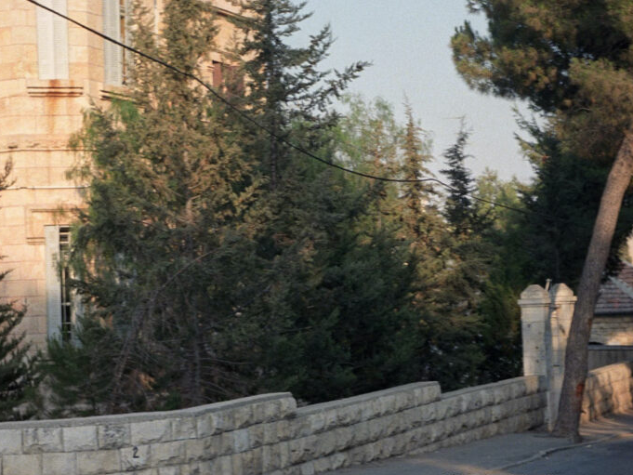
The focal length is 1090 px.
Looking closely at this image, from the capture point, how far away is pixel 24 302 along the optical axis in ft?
67.1

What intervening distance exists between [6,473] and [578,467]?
7637mm

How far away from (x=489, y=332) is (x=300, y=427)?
14.9 meters

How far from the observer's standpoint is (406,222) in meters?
27.2

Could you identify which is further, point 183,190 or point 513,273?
point 513,273

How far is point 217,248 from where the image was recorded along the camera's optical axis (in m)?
15.0

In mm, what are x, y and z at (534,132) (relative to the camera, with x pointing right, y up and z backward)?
(6445, 3099, -31961)

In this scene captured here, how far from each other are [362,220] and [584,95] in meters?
5.15

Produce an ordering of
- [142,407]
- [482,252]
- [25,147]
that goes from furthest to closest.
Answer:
1. [482,252]
2. [25,147]
3. [142,407]

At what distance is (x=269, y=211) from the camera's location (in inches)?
664

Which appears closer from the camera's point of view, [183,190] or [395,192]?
[183,190]

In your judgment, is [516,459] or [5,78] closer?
[516,459]

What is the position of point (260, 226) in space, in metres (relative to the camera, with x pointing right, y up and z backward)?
(-0.86, 0.17, -16.83)

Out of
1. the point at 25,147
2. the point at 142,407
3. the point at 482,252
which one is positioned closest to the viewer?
the point at 142,407

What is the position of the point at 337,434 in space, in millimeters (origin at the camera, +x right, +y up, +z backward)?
(271, -2493, -13711)

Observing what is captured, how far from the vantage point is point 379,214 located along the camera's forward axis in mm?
25092

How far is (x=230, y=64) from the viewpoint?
21.5 m

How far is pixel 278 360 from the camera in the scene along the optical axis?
15939 millimetres

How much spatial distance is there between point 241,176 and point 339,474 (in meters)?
5.89

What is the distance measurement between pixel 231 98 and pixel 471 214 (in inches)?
439

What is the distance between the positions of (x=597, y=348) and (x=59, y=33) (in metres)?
20.9

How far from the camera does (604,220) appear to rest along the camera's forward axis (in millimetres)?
19647

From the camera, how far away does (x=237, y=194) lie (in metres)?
18.0
